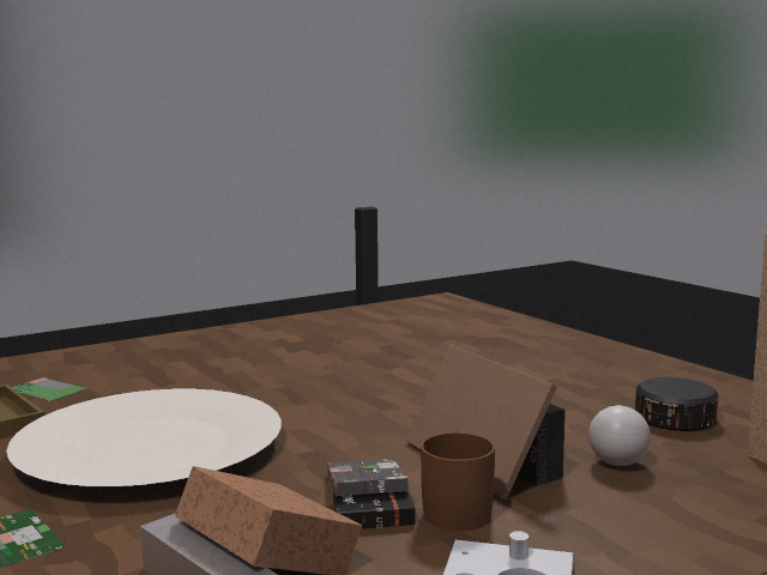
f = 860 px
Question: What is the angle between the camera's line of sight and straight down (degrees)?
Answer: 78

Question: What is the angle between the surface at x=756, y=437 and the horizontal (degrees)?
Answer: 90

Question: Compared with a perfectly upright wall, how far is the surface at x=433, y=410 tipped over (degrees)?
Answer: 30

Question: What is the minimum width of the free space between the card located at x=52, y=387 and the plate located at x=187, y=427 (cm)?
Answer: 8.9

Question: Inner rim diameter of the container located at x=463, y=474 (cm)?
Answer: 5.7

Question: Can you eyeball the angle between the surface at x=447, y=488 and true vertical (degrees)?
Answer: 1

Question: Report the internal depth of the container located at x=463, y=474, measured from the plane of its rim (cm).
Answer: 5.7

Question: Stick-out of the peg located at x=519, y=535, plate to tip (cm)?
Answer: 1.6

